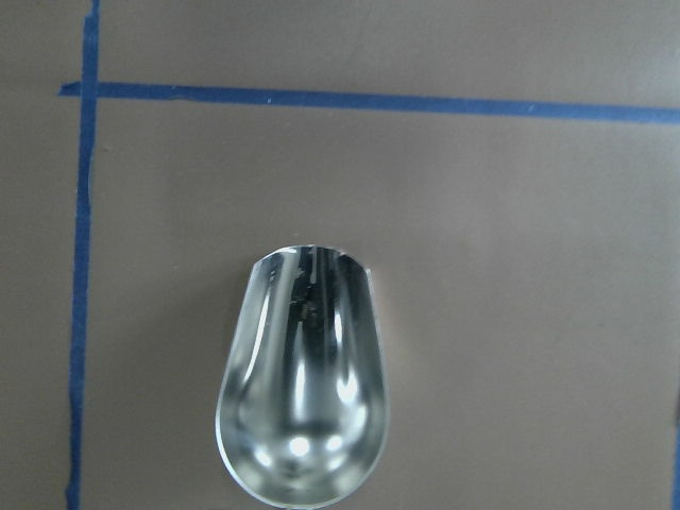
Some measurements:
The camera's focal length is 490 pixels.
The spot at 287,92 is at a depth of 31.5 cm.
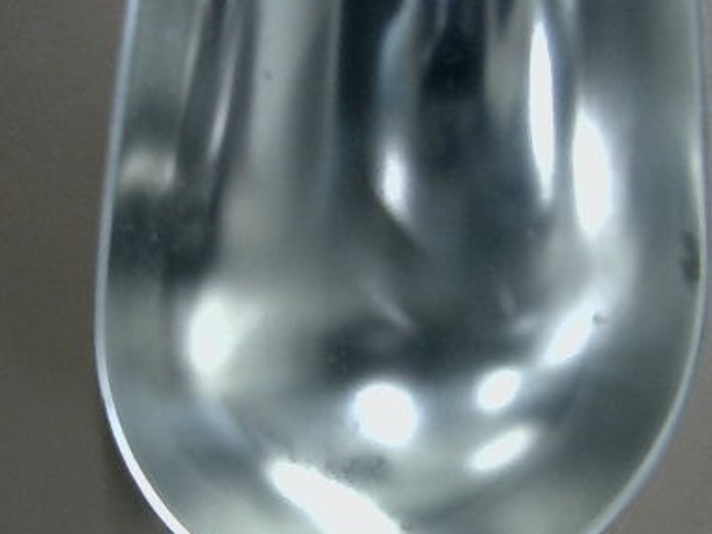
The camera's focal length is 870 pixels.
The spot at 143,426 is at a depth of 16.4 cm.
